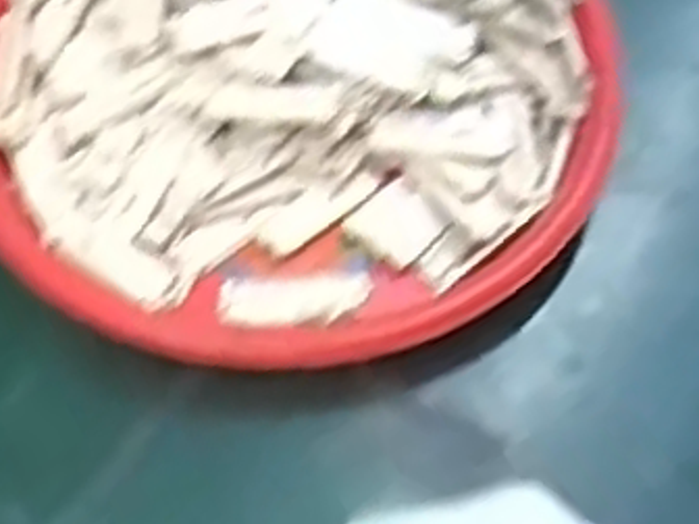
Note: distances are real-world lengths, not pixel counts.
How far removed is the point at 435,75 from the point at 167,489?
0.666 feet

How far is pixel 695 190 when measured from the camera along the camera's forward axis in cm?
55.3

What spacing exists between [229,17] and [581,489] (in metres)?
0.249

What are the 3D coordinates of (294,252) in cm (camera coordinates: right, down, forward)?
(-2.3, -0.4, 50.6)

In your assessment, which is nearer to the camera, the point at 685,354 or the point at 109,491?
the point at 109,491

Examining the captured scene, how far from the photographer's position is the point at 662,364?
50.3 centimetres

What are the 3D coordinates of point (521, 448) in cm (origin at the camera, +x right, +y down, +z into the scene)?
(6.5, 7.0, 47.4)

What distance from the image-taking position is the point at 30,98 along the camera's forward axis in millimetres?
524

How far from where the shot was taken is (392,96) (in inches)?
20.15

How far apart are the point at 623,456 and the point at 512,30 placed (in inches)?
7.38

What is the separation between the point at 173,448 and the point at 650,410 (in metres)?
0.186

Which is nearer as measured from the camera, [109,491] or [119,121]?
[109,491]

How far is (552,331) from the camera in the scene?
0.502 m

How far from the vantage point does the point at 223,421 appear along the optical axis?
18.29 inches

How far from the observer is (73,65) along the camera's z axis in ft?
1.744

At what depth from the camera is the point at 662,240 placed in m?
0.537

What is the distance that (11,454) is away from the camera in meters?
0.457

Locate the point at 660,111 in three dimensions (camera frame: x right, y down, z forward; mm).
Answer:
(144, -70, 573)

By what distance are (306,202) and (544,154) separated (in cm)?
10.5

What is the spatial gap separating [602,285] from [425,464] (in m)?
0.114

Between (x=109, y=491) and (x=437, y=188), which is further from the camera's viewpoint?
(x=437, y=188)
